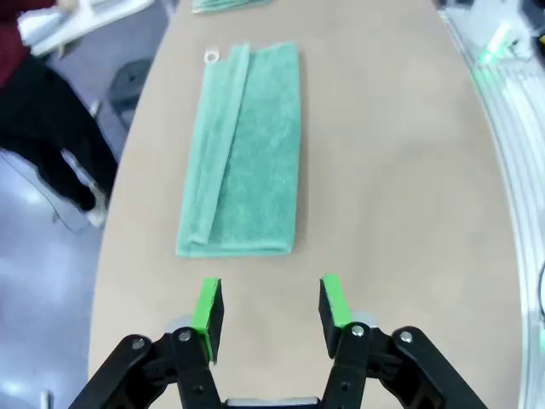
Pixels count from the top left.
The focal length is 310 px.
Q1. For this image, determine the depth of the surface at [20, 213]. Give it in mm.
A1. roughly 1746 millimeters

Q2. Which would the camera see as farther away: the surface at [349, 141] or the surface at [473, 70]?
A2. the surface at [473, 70]

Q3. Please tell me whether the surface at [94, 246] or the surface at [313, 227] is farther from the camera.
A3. the surface at [94, 246]

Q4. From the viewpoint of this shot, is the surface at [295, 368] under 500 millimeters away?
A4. yes

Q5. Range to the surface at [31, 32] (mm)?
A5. roughly 929 millimeters

